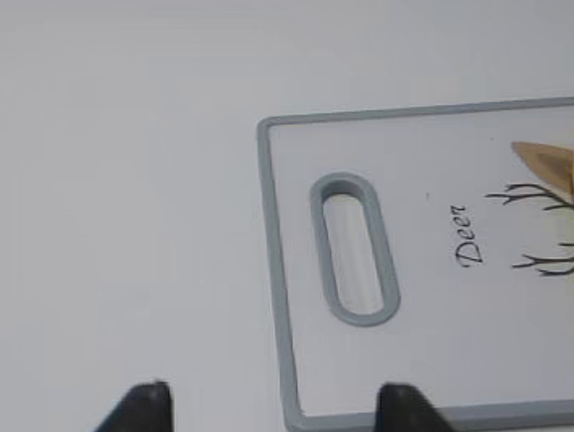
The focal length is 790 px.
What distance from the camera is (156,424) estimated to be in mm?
102

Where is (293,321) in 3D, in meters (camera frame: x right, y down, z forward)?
(0.003, 0.054, 0.409)

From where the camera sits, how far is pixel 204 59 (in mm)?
565

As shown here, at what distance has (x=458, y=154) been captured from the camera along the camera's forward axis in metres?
0.494

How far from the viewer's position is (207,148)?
19.75 inches

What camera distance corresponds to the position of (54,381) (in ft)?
1.269

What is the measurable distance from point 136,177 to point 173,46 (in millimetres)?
136

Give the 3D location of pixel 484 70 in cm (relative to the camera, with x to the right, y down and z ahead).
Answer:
(13.5, -10.0, 55.7)

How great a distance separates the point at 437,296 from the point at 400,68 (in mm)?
200

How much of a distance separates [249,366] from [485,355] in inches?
4.59

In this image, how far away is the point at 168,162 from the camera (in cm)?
49.3

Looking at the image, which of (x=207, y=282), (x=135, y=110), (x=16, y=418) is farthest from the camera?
(x=135, y=110)

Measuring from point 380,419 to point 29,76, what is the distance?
1.635 ft

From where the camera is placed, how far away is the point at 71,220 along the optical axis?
45.9 centimetres

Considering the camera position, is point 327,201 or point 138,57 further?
point 138,57

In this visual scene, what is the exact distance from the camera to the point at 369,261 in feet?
1.438

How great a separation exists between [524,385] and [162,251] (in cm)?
20.2

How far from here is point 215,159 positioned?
49.5 centimetres

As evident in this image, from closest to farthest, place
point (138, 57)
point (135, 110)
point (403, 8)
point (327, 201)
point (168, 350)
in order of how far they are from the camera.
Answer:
1. point (168, 350)
2. point (327, 201)
3. point (135, 110)
4. point (138, 57)
5. point (403, 8)

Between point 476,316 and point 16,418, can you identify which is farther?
point 476,316

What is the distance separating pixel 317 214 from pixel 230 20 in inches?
8.44

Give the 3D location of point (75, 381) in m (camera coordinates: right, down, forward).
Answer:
(-0.104, 0.081, 0.386)

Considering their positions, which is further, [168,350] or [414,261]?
[414,261]
